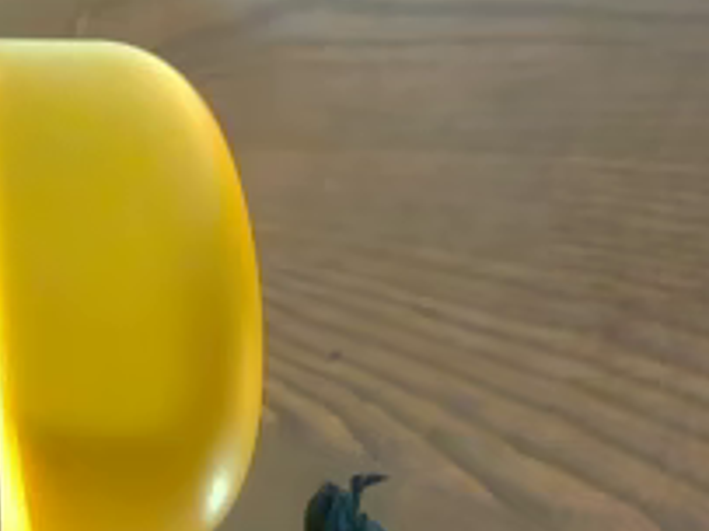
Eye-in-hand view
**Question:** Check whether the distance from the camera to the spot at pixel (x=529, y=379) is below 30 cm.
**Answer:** No.

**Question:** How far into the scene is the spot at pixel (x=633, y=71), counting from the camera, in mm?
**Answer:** 477 mm.

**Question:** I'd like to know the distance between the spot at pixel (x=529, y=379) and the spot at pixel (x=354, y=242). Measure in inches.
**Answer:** 5.3 in.

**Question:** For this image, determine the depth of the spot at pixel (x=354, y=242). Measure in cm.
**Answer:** 55.3 cm.

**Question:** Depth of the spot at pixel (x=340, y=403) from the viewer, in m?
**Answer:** 0.514 m.

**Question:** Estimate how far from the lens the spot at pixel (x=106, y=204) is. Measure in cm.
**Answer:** 12.2 cm.

